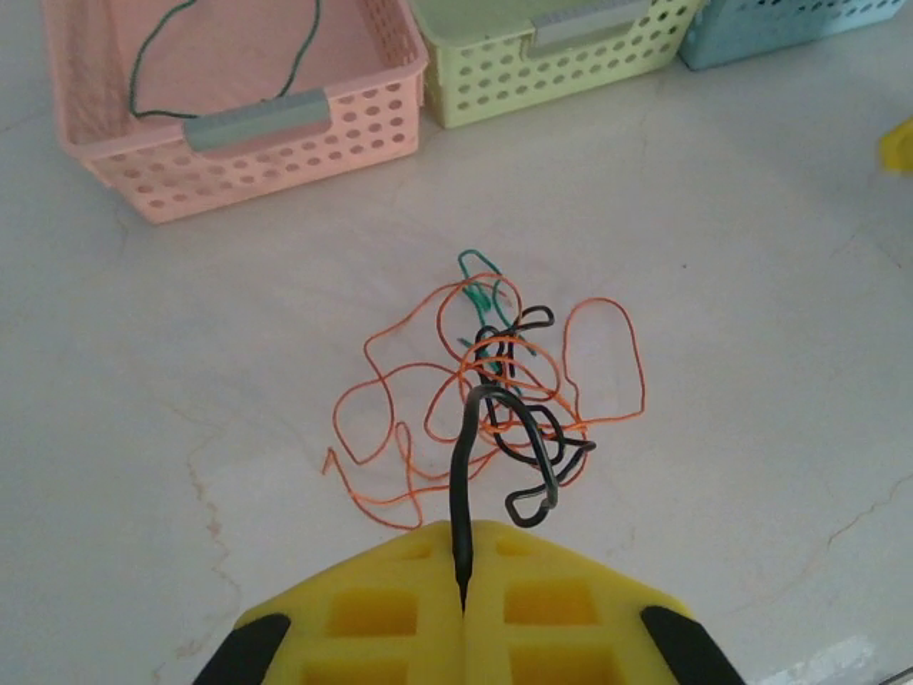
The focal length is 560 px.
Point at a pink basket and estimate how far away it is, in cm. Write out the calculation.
Position in the image: (284, 150)
Edge pixels: (56, 112), (420, 112)
Size in the image = 420 - 56 = 364 px
Actual size ≈ 20.4 cm
Distance from the camera = focal length × actual size / size in the image = 560 × 20.4 / 364 = 31.4 cm
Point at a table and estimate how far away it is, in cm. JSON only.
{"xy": [742, 284], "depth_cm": 36.3}
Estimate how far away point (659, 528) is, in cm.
30.4
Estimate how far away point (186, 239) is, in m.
0.369
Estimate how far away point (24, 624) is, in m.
0.281
